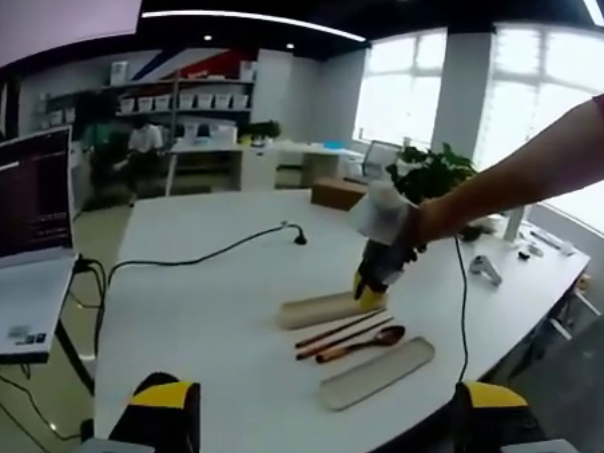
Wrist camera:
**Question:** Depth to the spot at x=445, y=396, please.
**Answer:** Estimated at 34.4 centimeters.

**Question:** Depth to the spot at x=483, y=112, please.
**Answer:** Estimated at 243.4 centimeters.

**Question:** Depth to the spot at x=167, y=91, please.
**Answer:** Estimated at 399.6 centimeters.

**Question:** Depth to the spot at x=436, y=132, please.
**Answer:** Estimated at 307.0 centimeters.

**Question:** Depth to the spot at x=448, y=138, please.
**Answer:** Estimated at 290.1 centimeters.

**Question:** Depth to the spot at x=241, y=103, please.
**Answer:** Estimated at 441.2 centimeters.

